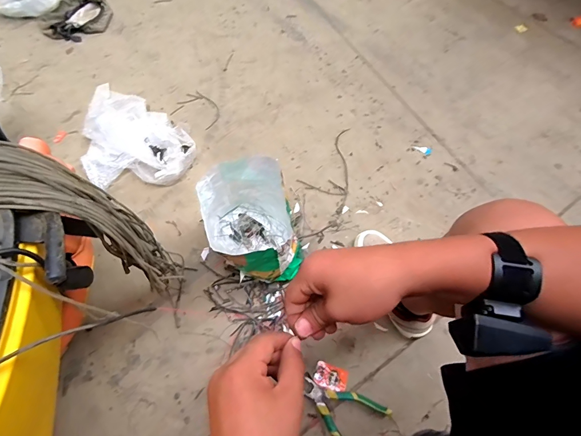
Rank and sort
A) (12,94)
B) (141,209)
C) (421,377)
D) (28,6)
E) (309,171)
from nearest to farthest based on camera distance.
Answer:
(421,377) → (141,209) → (309,171) → (12,94) → (28,6)

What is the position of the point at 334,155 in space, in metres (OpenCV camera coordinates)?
(0.128, -0.190, 1.051)

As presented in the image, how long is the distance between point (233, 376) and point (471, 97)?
125.0 centimetres

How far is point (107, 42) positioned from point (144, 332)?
121.3 cm

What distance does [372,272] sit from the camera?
0.29 m

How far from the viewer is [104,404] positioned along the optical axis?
709 mm

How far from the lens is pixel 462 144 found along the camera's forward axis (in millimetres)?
1083

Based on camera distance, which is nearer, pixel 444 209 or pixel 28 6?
pixel 444 209

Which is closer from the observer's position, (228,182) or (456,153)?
(228,182)

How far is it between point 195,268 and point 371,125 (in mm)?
710

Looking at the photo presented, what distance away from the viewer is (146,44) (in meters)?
1.31

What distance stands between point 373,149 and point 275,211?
39.2 centimetres

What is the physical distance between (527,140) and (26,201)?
1320mm

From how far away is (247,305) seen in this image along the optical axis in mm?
817

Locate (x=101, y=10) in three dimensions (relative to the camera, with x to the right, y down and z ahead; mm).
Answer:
(-811, -888, 1363)

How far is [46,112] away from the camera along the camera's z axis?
1106mm

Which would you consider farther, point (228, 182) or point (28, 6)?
point (28, 6)

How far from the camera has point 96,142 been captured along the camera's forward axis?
40.24 inches

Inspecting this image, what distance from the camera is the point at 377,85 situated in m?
1.21

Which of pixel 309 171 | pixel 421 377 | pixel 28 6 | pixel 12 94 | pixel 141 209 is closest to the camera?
pixel 421 377

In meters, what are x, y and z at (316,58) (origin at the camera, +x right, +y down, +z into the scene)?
(0.091, -0.598, 1.286)

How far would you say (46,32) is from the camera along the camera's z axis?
1.36m

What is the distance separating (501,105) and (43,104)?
5.243ft
